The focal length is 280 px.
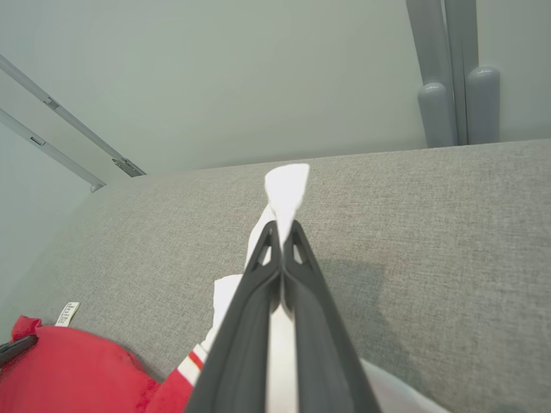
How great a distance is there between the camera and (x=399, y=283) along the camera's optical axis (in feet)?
0.502

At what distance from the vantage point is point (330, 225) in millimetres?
201

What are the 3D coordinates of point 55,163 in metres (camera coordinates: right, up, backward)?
(-0.658, 0.130, -0.823)

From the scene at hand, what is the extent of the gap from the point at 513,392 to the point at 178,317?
198mm

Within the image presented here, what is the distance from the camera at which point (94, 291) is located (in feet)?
0.995

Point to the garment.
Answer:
[287, 183]

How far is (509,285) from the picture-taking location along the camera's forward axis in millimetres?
129

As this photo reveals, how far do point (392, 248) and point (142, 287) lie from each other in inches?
8.70

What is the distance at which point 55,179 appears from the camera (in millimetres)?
824

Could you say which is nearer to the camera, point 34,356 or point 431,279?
point 431,279

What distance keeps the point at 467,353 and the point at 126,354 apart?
22.5cm

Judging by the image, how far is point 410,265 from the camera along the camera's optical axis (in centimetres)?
15.6

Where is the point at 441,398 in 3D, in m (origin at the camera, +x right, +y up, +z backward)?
(0.070, -0.081, -0.116)

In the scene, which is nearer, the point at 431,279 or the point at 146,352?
the point at 431,279

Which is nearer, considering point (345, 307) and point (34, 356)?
point (345, 307)

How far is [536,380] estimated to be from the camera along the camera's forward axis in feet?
0.343

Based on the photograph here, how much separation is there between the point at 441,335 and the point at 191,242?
0.691 feet

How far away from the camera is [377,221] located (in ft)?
0.607
